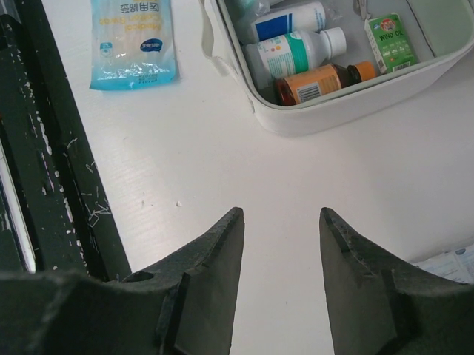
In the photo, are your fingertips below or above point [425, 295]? Above
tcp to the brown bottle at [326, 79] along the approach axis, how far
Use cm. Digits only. 18.5
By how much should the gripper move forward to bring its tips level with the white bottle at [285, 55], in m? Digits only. 0.207
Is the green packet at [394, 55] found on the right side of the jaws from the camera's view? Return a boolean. True
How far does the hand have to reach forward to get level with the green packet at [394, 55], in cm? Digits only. 22.9
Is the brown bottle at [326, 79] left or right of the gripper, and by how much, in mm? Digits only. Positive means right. 43
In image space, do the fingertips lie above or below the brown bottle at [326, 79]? Below
